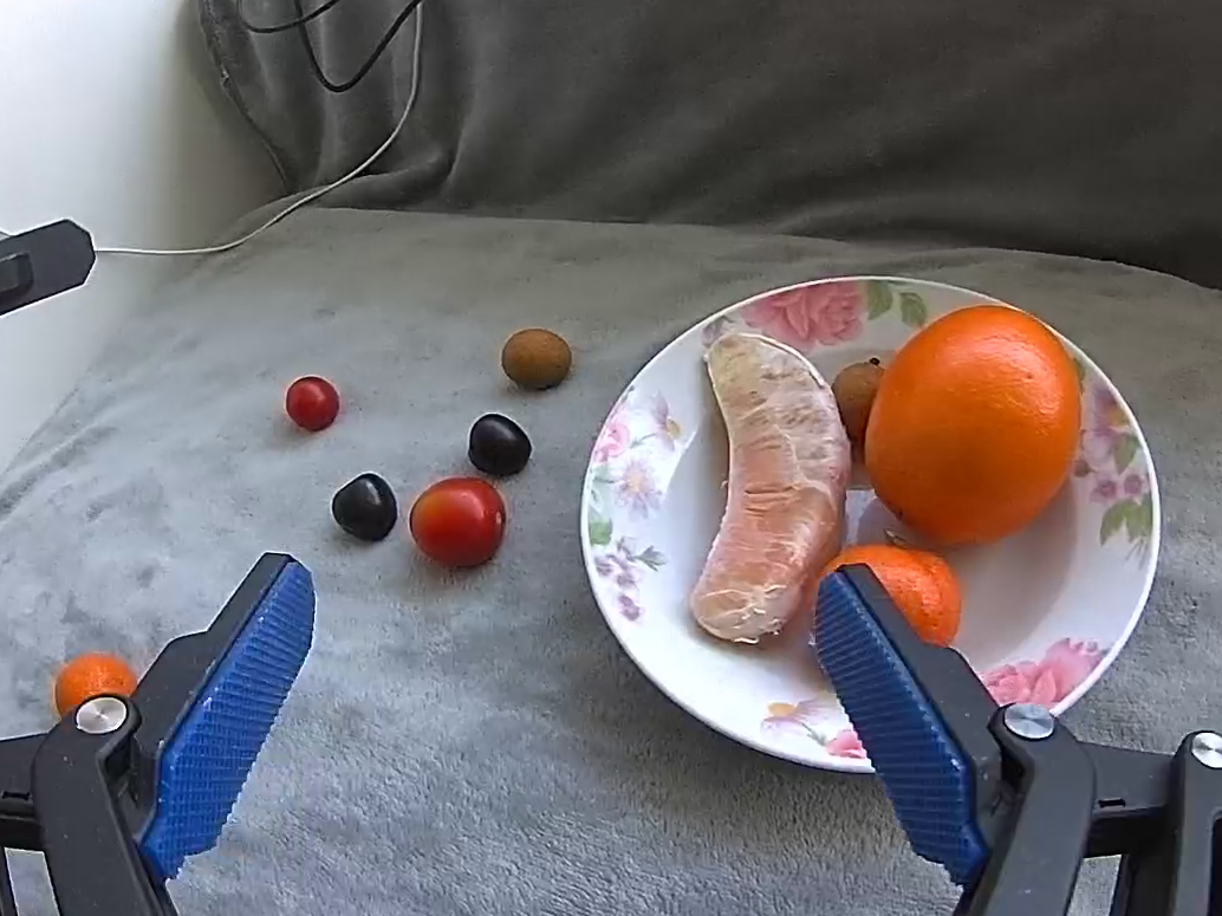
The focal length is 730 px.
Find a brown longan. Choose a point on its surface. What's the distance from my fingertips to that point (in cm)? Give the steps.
Where the fingertips would meet: pixel (565, 573), depth ≈ 12.9 cm
Brown longan: pixel (537, 357), depth ≈ 29.6 cm
Forward = object depth - fingertip depth = 29.6 - 12.9 = 16.7 cm
Right of the fingertips ≈ -1.0 cm
Down from the fingertips ≈ -4.3 cm
Straight-line distance = sqrt(forward^2 + right^2 + down^2) = sqrt(16.7^2 + (-1.0)^2 + (-4.3)^2) = 17.3 cm
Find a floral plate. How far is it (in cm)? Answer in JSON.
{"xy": [1132, 559], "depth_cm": 14.9}
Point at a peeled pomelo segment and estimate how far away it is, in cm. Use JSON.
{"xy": [773, 488], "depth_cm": 21.0}
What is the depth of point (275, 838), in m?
0.18
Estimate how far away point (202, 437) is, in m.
0.34
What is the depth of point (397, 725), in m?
0.21
